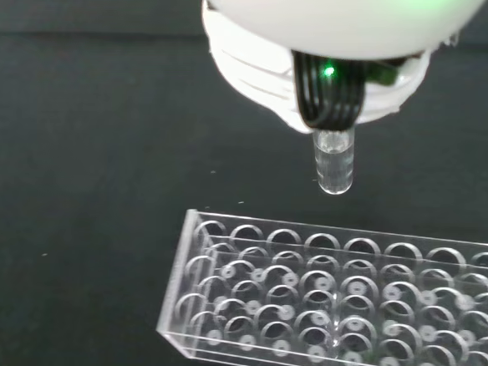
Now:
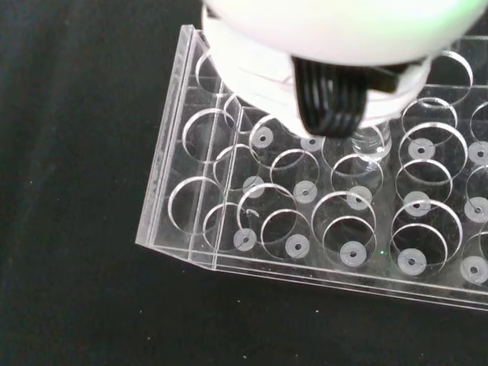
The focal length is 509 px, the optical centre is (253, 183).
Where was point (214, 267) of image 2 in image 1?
[193, 356]
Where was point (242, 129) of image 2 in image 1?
[217, 266]
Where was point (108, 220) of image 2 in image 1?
[123, 322]
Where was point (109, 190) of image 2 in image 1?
[125, 302]
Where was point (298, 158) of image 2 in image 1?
[251, 285]
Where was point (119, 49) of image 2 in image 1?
[139, 209]
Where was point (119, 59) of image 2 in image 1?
[138, 216]
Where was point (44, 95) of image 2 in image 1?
[85, 237]
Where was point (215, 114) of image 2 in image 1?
[203, 257]
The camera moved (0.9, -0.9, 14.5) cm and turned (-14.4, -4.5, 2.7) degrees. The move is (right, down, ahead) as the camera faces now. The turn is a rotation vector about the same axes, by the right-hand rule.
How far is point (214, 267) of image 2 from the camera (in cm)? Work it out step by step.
Same point in image 1: (193, 356)
Lens distortion: small
Corrected for the turn = (193, 356) rotated by (14.4, 4.5, -2.7) degrees = (240, 223)
Parallax in y = 223 - 267 = -44 px
Pixels from centre = 223 - 183 = 40 px
Depth = (focal length * move down - pixels from centre * move ahead) / parallax = (509 * (-0.9) - 40 * 14.5) / (-44) = (-458.1 - 580) / (-44) = -1038.1 / (-44) = 23.6 cm
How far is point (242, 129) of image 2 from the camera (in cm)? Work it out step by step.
Same point in image 1: (217, 266)
Lens distortion: small
Corrected for the turn = (217, 266) rotated by (14.4, 4.5, -2.7) degrees = (258, 138)
Parallax in x = 258 - 242 = 16 px
Pixels from centre = 258 - 253 = 5 px
Depth = (focal length * move right - pixels from centre * move ahead) / parallax = (509 * 0.9 - 5 * 14.5) / 16 = (458.1 - 72.5) / 16 = 385.6 / 16 = 24.1 cm
